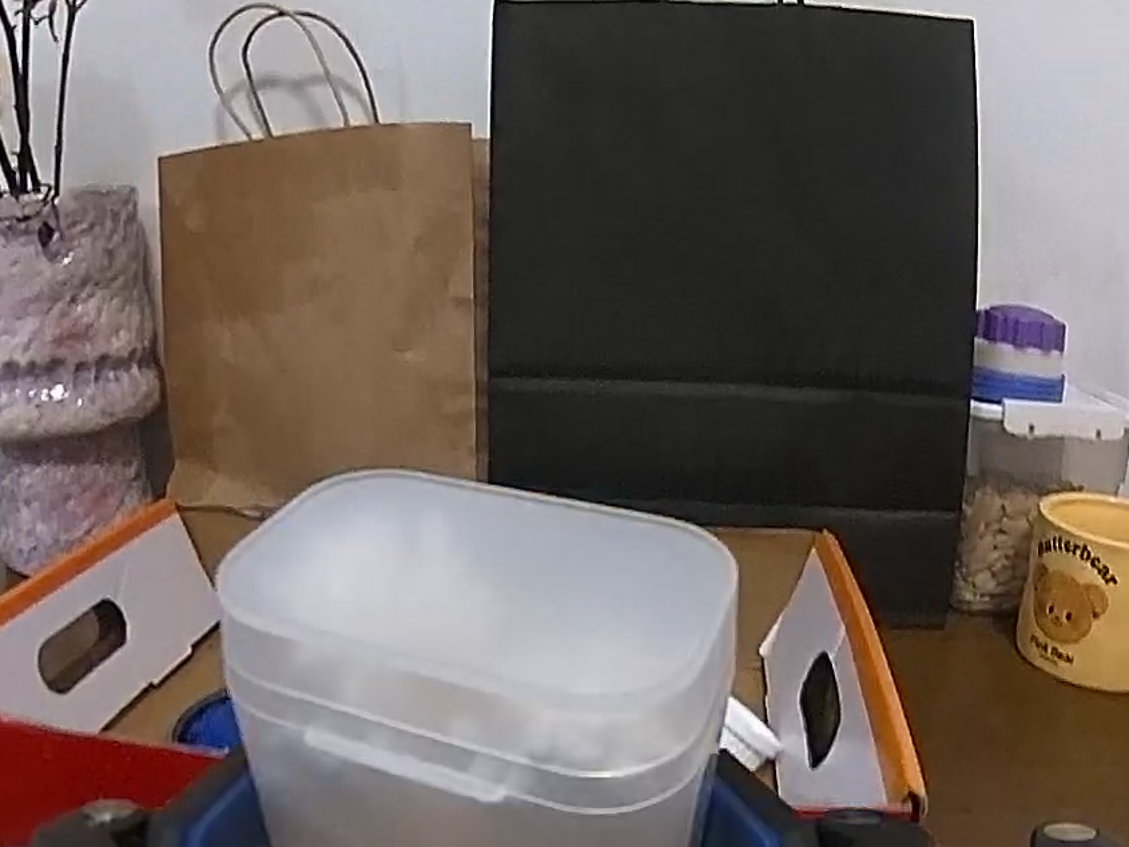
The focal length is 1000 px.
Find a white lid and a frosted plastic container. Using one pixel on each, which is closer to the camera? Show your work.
White lid: pixel (1080, 414), depth ≈ 46.5 cm
Frosted plastic container: pixel (478, 691), depth ≈ 9.9 cm
Compare the depths: 9.9 < 46.5
Closer: frosted plastic container
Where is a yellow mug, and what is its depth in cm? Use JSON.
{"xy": [1117, 565], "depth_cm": 40.5}
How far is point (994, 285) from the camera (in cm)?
56.1
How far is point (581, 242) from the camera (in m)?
0.486
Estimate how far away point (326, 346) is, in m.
0.563
